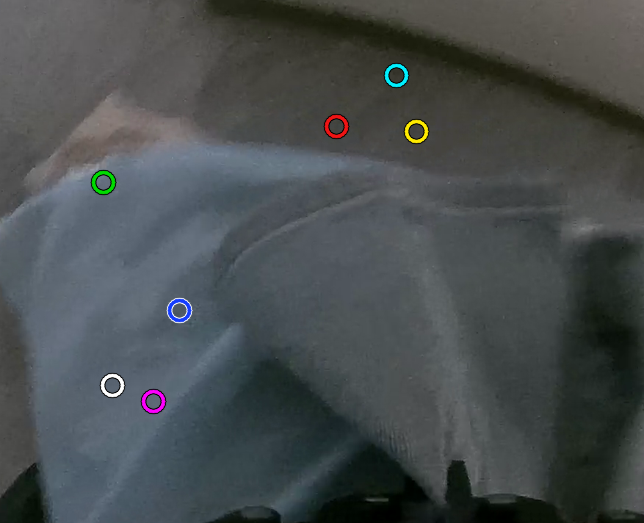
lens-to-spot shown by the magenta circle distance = 22.2 cm
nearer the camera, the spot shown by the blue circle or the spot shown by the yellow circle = the spot shown by the blue circle
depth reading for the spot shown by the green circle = 24.1 cm
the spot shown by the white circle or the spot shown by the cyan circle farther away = the spot shown by the cyan circle
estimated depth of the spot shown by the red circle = 82.1 cm
